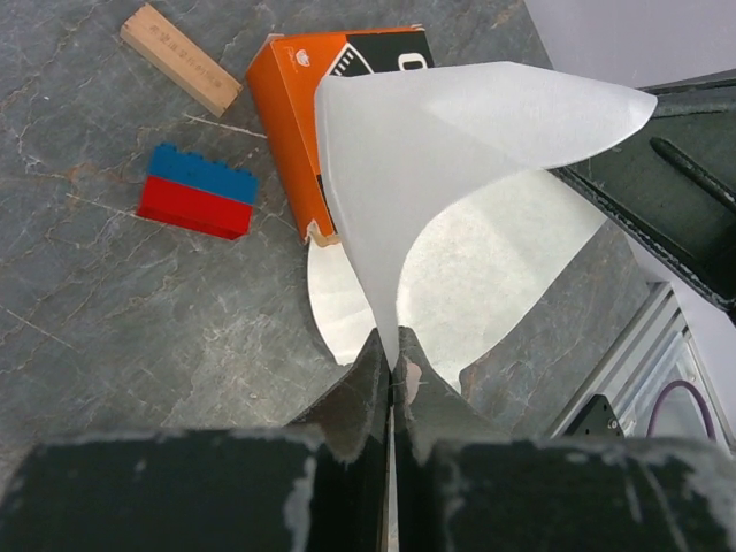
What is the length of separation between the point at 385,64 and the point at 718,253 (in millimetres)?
278

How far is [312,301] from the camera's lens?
14.33 inches

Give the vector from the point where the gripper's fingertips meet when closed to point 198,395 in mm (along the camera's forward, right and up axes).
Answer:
(184, -118, -59)

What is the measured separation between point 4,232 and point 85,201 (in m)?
0.044

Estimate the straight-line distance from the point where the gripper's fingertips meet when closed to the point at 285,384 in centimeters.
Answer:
23.2

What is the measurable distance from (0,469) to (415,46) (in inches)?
14.92

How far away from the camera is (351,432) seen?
75 mm

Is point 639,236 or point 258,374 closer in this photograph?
point 639,236

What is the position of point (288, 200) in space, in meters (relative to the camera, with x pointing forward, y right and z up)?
(0.374, -0.059, 0.056)

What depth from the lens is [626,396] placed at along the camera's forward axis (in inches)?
22.29

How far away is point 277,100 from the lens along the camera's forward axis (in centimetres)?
33.5

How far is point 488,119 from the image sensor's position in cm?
13.7

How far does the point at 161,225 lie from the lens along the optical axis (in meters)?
0.329

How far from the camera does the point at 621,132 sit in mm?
129

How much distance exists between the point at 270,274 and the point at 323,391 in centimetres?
9.7

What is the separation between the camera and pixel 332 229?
335 millimetres

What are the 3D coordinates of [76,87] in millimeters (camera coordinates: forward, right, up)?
(311, -176, 114)

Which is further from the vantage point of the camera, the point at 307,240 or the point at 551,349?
the point at 551,349

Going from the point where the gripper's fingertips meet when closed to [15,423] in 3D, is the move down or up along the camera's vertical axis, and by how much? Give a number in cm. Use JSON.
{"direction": "down", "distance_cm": 6.2}

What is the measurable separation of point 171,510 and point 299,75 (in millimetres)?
329

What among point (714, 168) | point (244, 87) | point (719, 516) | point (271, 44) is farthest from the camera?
point (244, 87)

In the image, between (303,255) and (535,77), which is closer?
(535,77)

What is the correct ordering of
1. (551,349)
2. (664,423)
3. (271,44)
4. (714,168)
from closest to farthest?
(714,168)
(271,44)
(551,349)
(664,423)

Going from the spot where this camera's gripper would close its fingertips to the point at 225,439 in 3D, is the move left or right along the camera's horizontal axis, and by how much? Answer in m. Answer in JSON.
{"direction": "left", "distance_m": 0.017}

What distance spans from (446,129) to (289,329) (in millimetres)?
254

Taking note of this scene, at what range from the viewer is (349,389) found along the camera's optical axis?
0.097 m

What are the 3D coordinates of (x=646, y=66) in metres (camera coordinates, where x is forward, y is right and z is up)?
(0.516, 0.301, 0.227)
